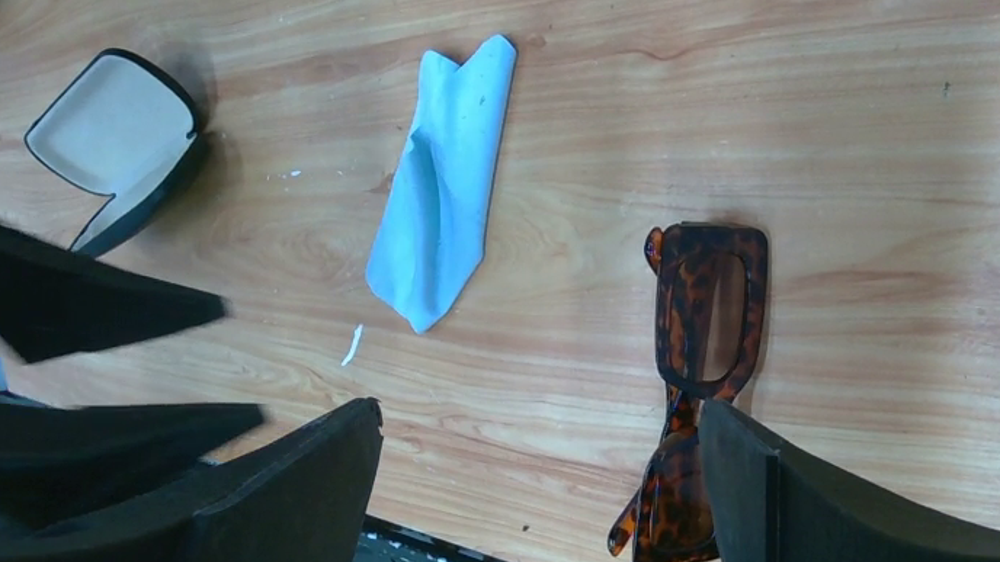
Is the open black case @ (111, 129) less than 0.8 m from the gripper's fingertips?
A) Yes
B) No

A

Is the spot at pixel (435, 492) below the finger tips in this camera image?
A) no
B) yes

B

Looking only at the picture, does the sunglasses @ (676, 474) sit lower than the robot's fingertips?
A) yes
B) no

A

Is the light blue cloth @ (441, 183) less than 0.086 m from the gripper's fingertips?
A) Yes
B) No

B

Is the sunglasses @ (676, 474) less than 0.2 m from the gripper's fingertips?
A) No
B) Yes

B

